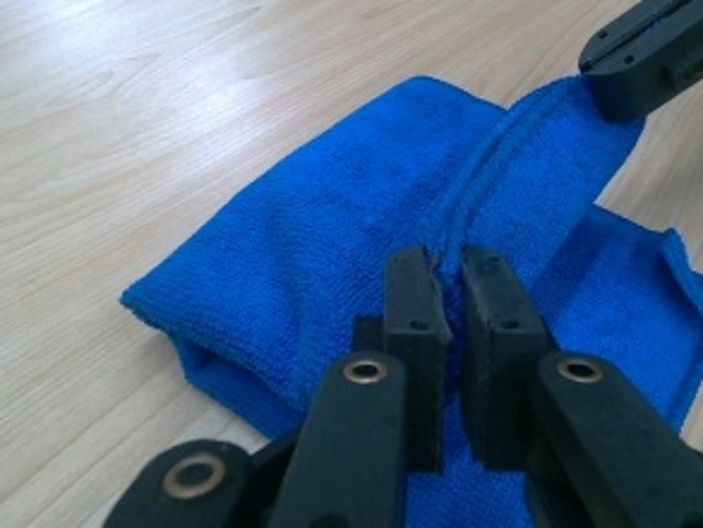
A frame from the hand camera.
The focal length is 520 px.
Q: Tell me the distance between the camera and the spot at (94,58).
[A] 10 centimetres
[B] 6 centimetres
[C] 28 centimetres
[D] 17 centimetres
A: C
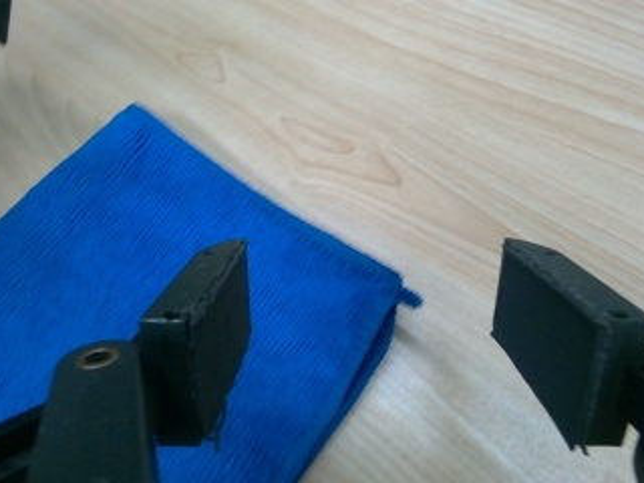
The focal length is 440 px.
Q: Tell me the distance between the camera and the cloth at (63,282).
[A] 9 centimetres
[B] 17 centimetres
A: B
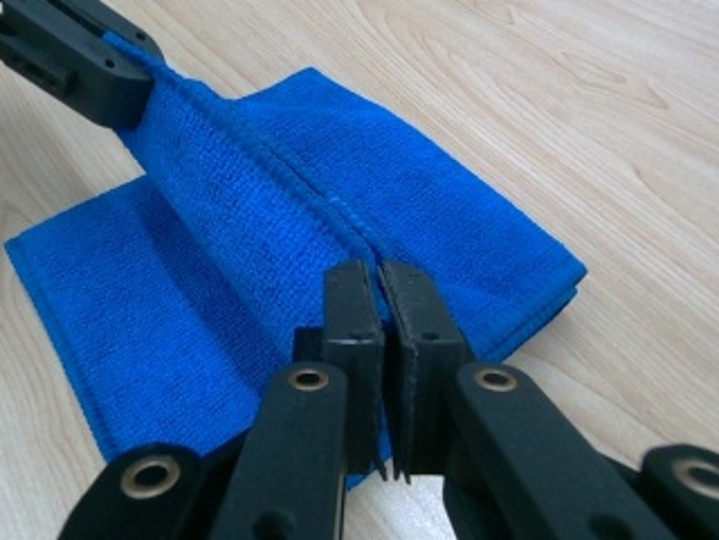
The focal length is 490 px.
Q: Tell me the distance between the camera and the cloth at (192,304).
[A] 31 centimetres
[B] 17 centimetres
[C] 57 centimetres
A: B
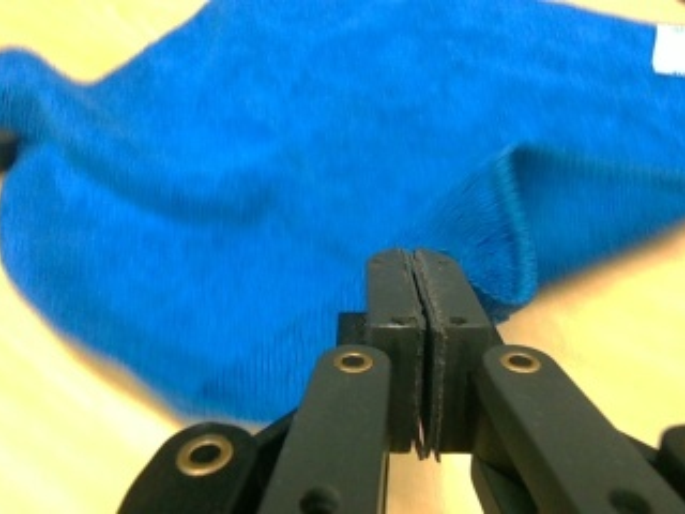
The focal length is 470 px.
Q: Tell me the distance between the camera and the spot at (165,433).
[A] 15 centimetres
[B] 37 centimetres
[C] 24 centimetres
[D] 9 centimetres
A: A
